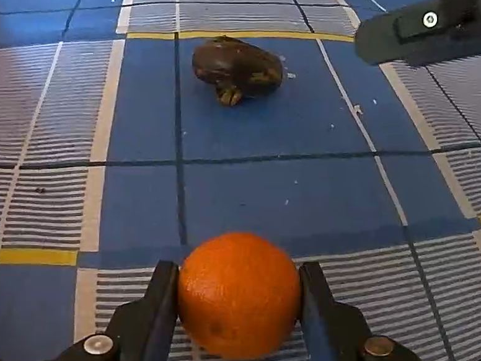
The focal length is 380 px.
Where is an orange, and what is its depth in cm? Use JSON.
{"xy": [238, 296], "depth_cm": 9.7}
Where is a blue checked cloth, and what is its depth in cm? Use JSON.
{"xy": [426, 175], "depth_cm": 17.7}
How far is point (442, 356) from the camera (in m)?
0.117
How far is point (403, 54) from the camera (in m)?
0.124
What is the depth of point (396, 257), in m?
0.146
